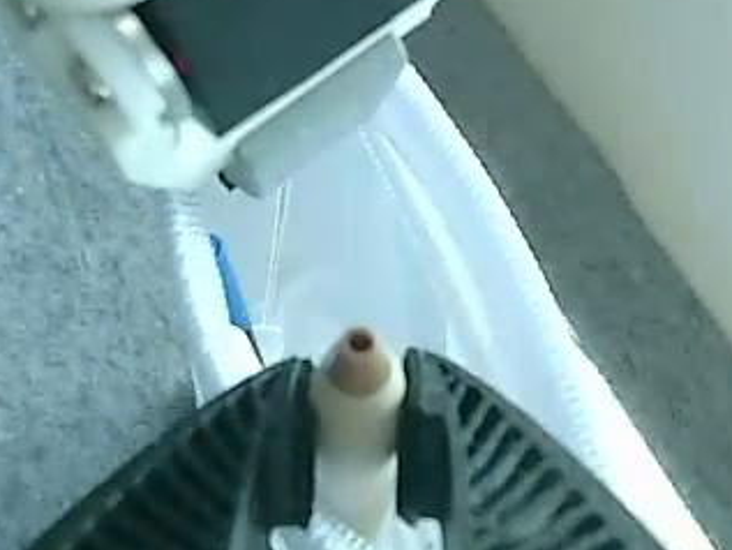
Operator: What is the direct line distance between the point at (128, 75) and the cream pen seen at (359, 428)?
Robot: 54 mm
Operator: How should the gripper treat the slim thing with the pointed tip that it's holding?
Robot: Keep a gentle but steady grip on its sides, and avoid knocking the tip against anything.
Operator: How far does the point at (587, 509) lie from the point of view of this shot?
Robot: 103 mm
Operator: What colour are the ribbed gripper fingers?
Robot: The ribbed fingers are black or very dark grey.
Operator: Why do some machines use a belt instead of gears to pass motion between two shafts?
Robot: A belt runs quietly, needs no lubrication, and can easily link shafts that are far apart.
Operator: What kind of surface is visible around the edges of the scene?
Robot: A speckled grey, carpet-like surface.
